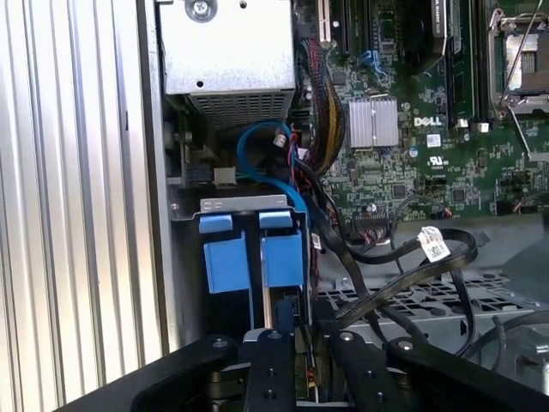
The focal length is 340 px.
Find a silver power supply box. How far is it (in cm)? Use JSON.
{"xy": [227, 47], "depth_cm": 16.0}
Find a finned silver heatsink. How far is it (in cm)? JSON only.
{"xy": [374, 115], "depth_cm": 30.2}
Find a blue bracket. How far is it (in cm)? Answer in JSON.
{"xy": [283, 251], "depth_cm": 17.4}
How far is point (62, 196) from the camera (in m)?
0.318
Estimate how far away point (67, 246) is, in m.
0.321
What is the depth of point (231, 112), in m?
0.198
